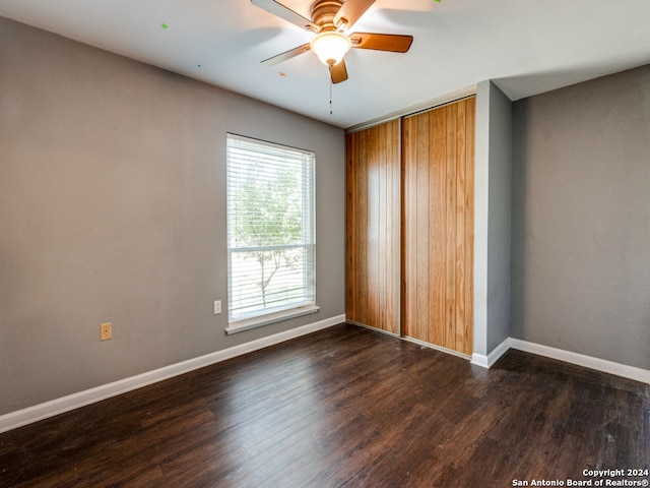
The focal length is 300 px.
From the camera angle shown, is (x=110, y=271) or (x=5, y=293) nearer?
(x=5, y=293)

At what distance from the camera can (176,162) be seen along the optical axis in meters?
2.52

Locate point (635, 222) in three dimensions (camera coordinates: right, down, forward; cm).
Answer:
(252, -18, 244)

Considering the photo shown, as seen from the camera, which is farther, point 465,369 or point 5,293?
point 465,369

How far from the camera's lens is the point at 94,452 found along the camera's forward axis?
66.2 inches

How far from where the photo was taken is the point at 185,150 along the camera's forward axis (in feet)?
8.43

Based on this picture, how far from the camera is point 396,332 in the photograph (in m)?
3.41

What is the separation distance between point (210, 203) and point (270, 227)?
66cm

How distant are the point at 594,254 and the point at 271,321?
307 centimetres

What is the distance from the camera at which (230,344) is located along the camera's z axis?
2881mm

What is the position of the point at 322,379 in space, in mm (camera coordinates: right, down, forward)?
(-21, 1118, 2471)

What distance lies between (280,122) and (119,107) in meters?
1.46

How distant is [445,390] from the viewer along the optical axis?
2289 mm

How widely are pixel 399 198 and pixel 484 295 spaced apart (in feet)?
4.30

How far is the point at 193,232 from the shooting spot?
8.65ft

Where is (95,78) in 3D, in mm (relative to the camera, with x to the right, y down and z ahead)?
(-1633, -1177, 2137)

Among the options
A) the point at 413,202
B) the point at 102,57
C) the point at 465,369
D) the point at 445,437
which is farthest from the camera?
the point at 413,202

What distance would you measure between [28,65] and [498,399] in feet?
12.7

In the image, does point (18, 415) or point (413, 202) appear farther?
point (413, 202)

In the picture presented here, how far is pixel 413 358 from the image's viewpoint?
2.86 metres

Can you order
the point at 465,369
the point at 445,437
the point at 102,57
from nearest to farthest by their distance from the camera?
the point at 445,437 < the point at 102,57 < the point at 465,369

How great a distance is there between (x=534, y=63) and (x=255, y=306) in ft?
10.4

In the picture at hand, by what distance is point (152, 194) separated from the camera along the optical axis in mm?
2404
